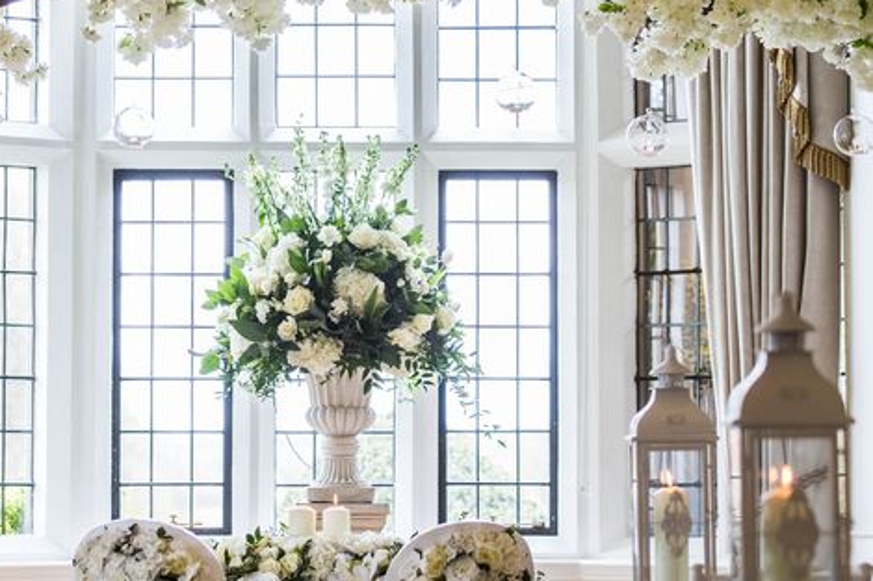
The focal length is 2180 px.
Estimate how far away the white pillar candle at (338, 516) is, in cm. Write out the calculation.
Edges: (335, 494), (336, 543)
Real size ≈ 17.6 cm
Size in the image = √((336 − 335)² + (543 − 494)²) = 49 px
Depth = focal length × real size ÷ size in the image = 2180 × 17.6 ÷ 49 = 783.0 cm
